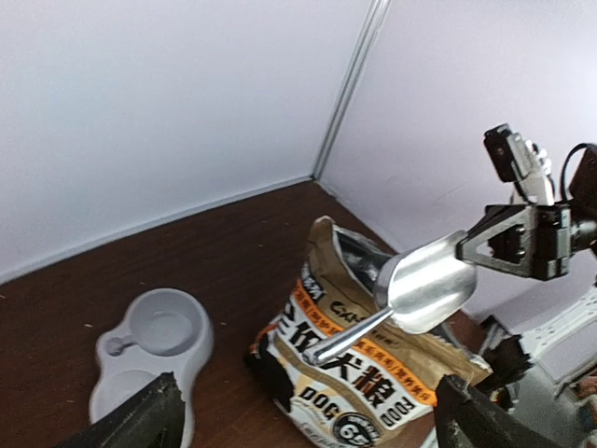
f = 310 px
Where in the image can you see the scoop? column 424, row 285
